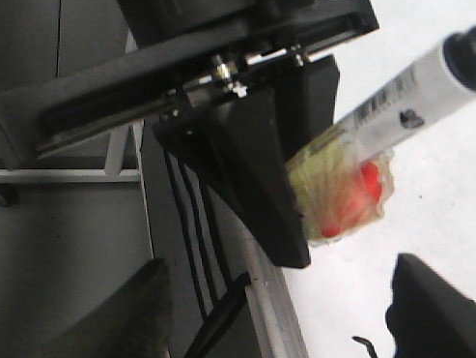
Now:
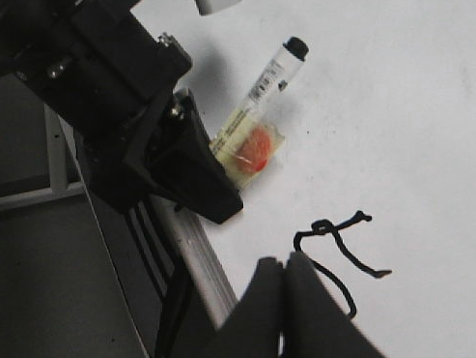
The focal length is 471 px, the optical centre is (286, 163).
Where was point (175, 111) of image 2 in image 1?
moved
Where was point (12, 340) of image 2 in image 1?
[36, 310]
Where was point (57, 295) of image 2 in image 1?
[88, 276]
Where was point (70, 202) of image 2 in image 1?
[119, 187]
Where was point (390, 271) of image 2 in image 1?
out of view
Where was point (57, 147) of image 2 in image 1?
[120, 132]
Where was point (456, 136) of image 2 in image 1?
out of view
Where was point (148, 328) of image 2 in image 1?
[179, 340]
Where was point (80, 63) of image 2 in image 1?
moved
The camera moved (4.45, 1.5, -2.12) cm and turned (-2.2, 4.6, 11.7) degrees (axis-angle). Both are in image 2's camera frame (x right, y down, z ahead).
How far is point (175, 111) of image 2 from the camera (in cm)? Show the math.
In image 1: it moved, so can't triangulate
Depth ≈ 24.9 cm
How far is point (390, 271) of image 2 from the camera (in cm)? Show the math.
In image 1: out of view, so can't triangulate
Depth ≈ 26.1 cm
